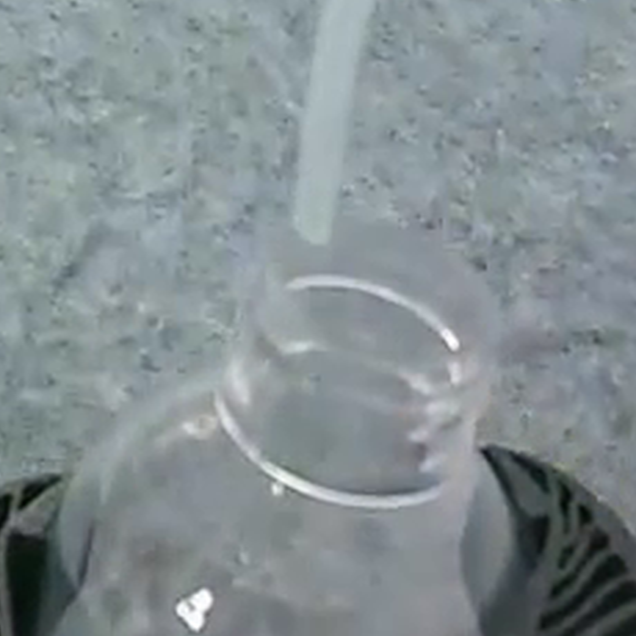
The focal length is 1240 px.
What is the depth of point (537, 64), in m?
0.365
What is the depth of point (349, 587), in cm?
12.3
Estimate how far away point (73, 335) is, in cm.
25.5
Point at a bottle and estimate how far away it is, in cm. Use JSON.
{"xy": [283, 620], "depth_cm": 12.1}
